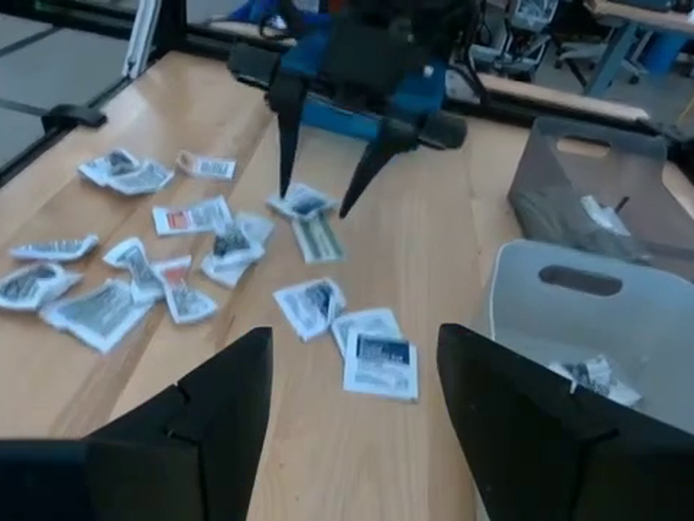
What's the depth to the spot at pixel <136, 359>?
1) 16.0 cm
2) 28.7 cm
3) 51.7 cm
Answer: 2
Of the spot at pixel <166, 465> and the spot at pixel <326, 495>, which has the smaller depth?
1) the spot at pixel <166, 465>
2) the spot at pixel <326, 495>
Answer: 1
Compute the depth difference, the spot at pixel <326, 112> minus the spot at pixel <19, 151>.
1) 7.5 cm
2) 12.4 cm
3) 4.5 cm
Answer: 2
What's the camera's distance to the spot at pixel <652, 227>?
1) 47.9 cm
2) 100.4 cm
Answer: 1
